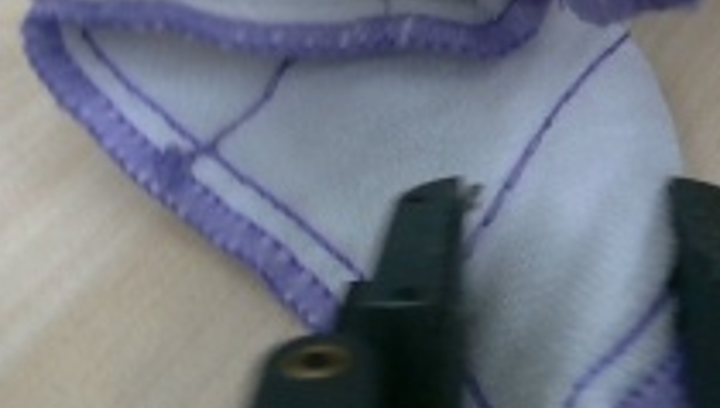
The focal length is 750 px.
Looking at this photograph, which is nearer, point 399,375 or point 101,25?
point 399,375

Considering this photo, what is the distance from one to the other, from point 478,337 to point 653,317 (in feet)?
0.069

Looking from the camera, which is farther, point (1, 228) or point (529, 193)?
point (1, 228)

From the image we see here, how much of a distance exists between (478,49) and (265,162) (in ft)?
0.115

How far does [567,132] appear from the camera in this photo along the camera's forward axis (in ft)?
0.321

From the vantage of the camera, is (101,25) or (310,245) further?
(101,25)

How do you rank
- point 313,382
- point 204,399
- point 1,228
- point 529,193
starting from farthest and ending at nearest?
point 1,228 → point 204,399 → point 529,193 → point 313,382

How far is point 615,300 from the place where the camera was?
0.084m

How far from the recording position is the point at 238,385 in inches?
4.52

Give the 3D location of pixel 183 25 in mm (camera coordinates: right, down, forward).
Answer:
(-26, -27, 121)

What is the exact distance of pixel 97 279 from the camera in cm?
13.0

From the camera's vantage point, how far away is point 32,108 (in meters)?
0.151

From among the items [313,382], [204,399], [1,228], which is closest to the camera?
[313,382]

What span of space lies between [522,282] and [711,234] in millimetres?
24

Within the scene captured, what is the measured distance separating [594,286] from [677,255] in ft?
0.035

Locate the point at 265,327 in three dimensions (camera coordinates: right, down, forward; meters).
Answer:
(-0.012, 0.017, 0.108)

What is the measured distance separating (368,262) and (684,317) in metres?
0.041

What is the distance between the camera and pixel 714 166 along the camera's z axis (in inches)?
4.40

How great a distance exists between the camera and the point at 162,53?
0.125 m

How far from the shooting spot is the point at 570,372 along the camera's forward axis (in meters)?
0.083

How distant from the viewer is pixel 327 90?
11.7 cm

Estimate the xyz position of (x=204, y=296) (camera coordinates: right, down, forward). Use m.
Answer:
(-0.023, 0.014, 0.123)

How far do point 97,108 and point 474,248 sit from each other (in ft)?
0.208
